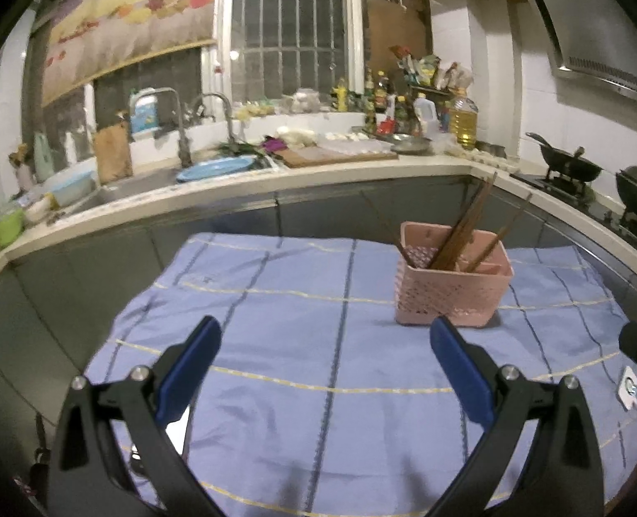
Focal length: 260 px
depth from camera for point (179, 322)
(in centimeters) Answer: 34.6 cm
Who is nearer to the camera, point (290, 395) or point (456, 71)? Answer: point (290, 395)
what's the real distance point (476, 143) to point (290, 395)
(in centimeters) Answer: 132.8 cm
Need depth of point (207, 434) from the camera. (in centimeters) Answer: 21.5 cm
